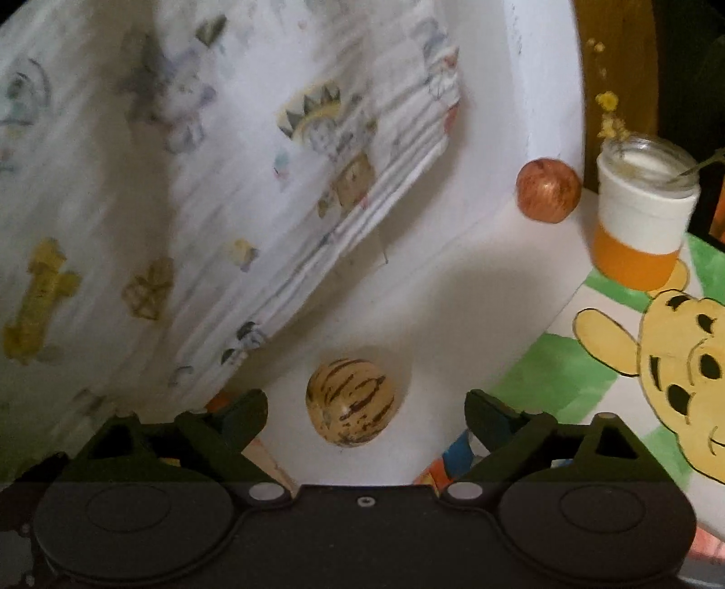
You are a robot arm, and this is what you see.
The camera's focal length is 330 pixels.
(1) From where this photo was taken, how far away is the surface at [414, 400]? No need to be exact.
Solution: 0.21 metres, roughly.
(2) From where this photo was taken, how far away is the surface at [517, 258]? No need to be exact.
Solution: 0.27 metres, roughly.
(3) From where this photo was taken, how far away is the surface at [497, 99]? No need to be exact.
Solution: 0.26 metres, roughly.
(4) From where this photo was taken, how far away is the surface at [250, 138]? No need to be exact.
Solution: 0.14 metres, roughly.
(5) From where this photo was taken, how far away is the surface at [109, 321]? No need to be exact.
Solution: 0.13 metres, roughly.
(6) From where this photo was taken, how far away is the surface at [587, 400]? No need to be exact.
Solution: 0.17 metres, roughly.
